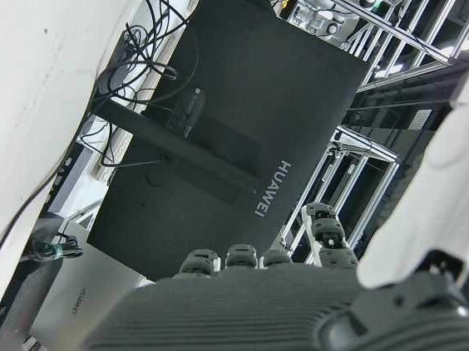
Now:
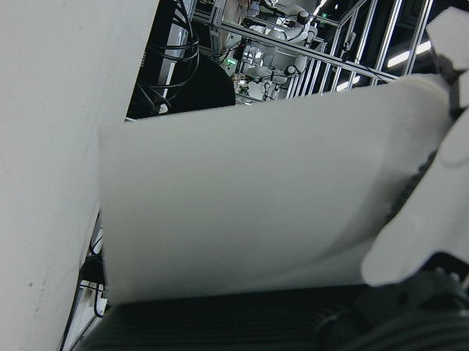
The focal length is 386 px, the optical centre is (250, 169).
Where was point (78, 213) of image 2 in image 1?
[105, 1]
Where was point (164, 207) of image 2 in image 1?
out of view
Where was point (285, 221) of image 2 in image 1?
out of view
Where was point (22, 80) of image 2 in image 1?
out of view
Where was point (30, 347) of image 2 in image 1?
[33, 117]
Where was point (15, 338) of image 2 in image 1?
[20, 82]
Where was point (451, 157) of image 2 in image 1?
moved
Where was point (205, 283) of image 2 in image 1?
out of view
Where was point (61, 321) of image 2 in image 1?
[68, 126]
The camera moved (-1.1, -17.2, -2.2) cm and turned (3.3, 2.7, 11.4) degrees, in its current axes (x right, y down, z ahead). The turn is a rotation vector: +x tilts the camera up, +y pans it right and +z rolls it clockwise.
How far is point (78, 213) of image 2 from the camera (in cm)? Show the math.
In image 1: (105, 1)
Lens distortion: small
Without the rotation = (105, 1) rotated by (-3.3, -2.7, -11.4) degrees = (59, 57)
Shift in y = 57 - 213 = -156 px
Pixels from centre = 57 - 169 = -112 px
Depth = (focal length * move down - pixels from centre * move ahead) / shift = (386 * (-17.2) - (-112) * (-2.2)) / (-156) = (-6639.2 - 246.4) / (-156) = -6885.6 / (-156) = 44.1 cm
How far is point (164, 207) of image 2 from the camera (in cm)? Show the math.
In image 1: out of view, so can't triangulate
Depth ≈ 11.3 cm
